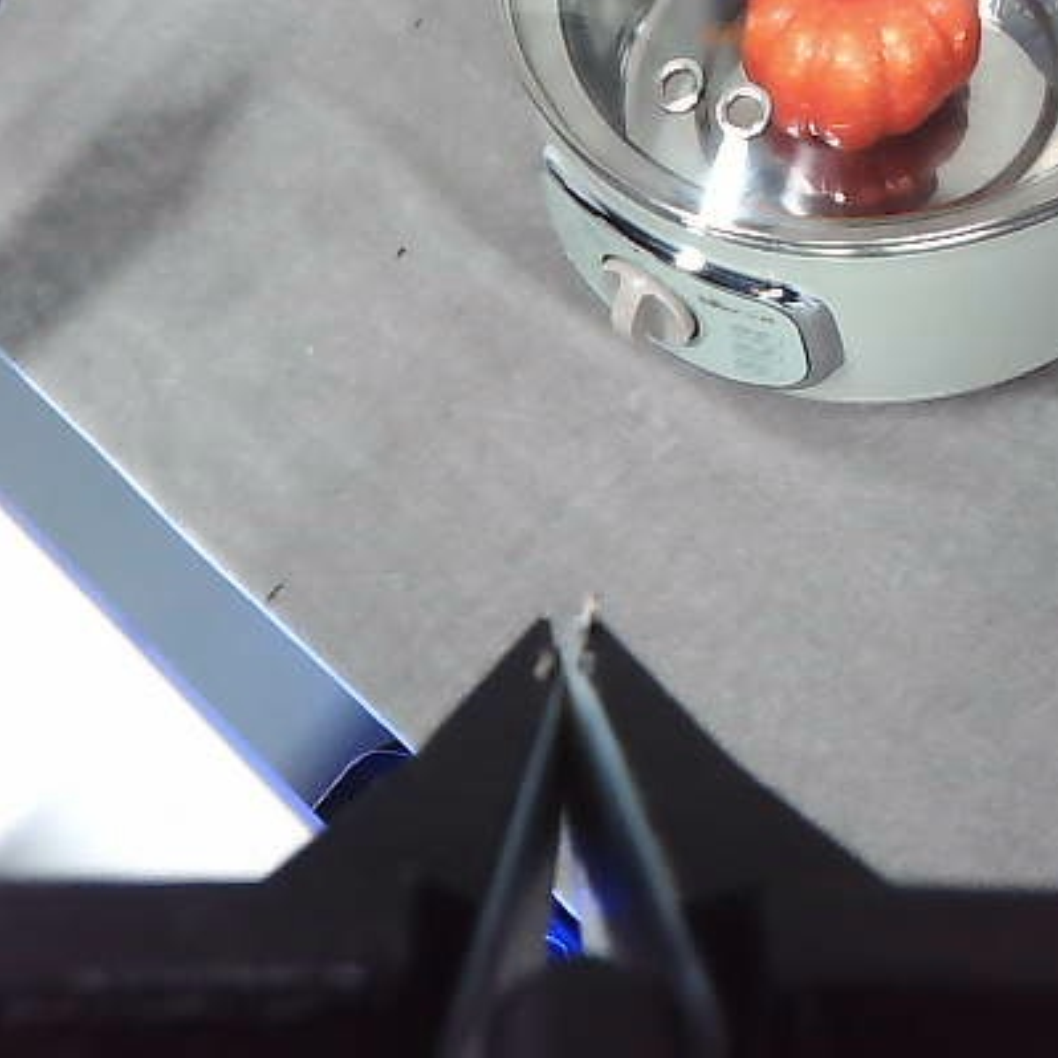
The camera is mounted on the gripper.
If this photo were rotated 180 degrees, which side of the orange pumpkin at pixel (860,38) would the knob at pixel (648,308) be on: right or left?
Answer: right
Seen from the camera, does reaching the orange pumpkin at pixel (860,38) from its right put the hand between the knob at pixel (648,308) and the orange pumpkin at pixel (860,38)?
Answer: no
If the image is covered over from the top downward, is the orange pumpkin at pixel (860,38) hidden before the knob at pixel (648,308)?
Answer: yes
